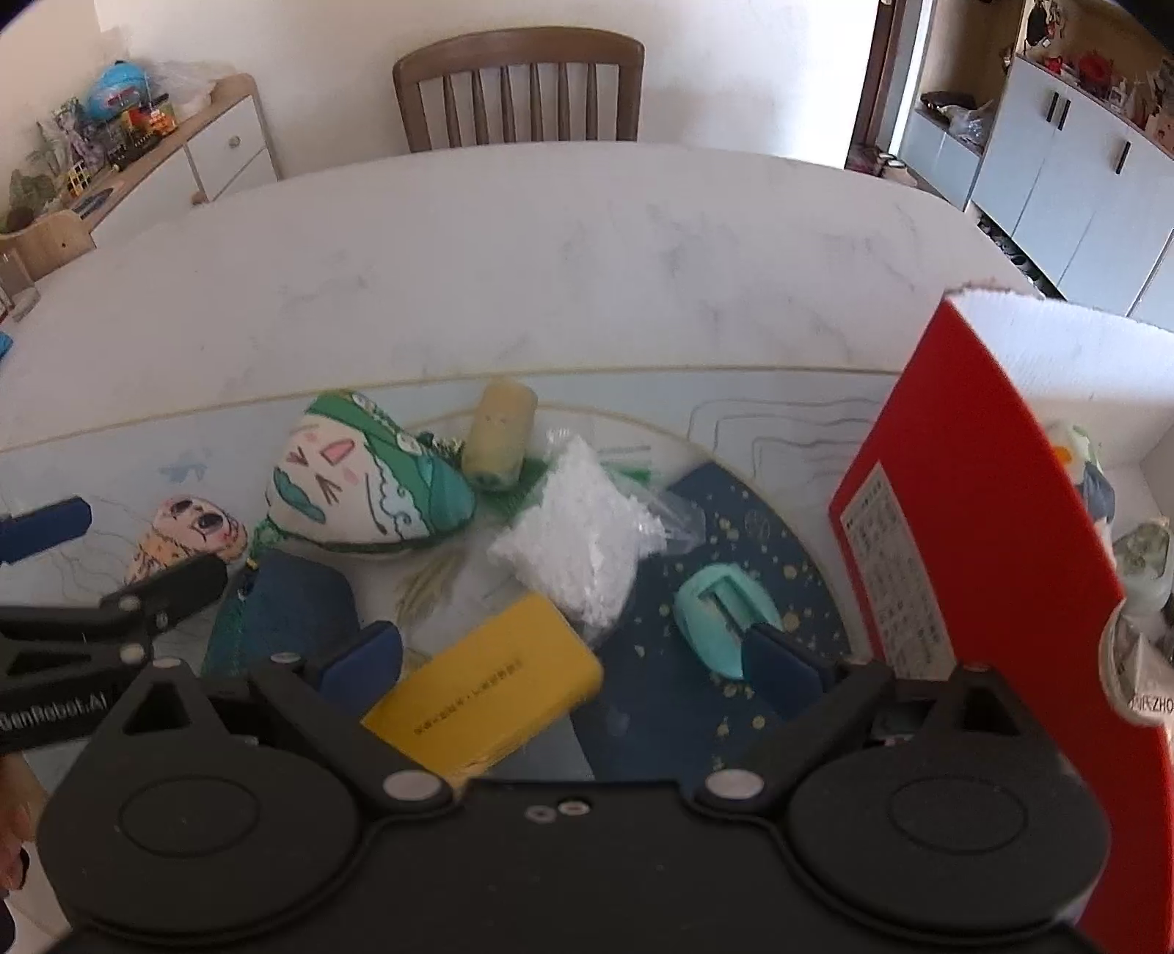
### For the shortest reach from an image edge to the red box seen at (975,529), should the arm enter from the right or left edge? Return JSON.
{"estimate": "right"}

### Is it untrue that the painted pouch is not left of the teal clip? Return JSON.
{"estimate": "yes"}

### If I flick the painted pouch sideways toward whichever left-or-right border of the image is closest, does it go right or left? Return JSON.
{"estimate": "left"}

### Suppose a robot must pull the red box seen at (975,529), not push it, so it ends up further off-centre in the image. Which side of the red box seen at (975,529) should the gripper hold, left or right? Return JSON.
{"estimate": "right"}

